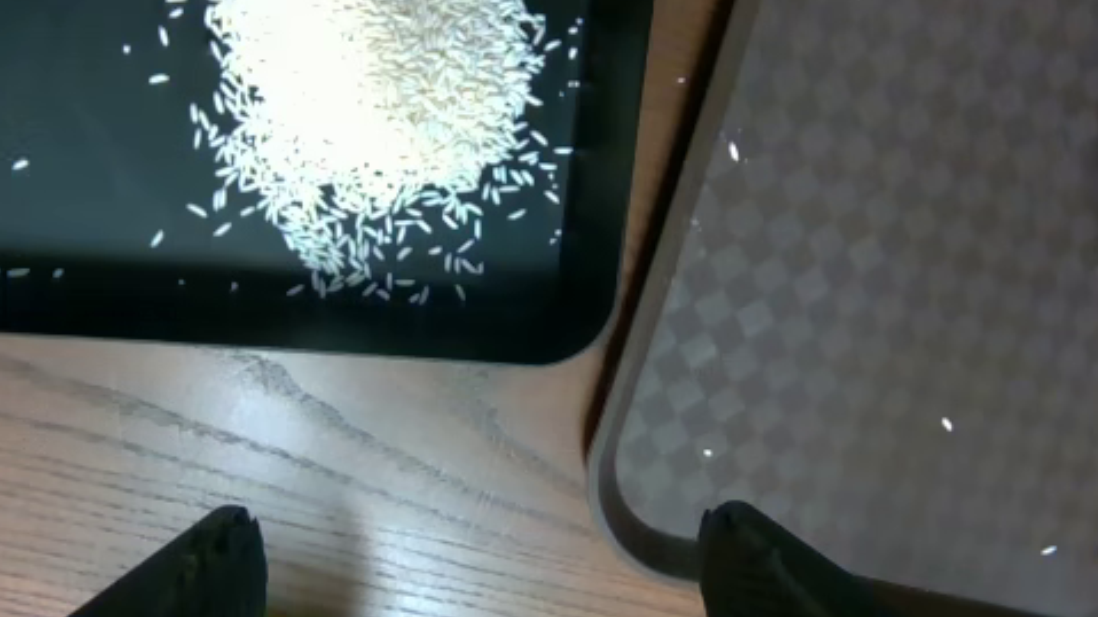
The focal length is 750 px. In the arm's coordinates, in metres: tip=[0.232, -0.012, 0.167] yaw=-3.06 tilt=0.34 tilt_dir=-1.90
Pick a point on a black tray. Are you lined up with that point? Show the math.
Black tray: at (879, 368)
Going straight down, the gripper lands at: (403, 304)
Error right in the image ≈ 0.188 m
Error up in the image ≈ -0.028 m
Image right, in the arm's axes = (cos(yaw), sin(yaw)) = (cos(-3.06), sin(-3.06)) = (-0.997, -0.082)
Image up, in the arm's axes = (-sin(yaw), cos(yaw)) = (0.082, -0.997)
Move = error right × image right + error up × image up = 0.188 × (-0.997, -0.082) + (-0.028) × (0.082, -0.997) = (-0.190, 0.012) m
Target = tip + move = (0.232, -0.012) + (-0.190, 0.012) = (0.042, 0.000) m
Length of the move = √((-0.190)² + 0.012²) = 0.190 m
Lined up (within 0.02 m)? 0.190 ≥ 0.02, so no
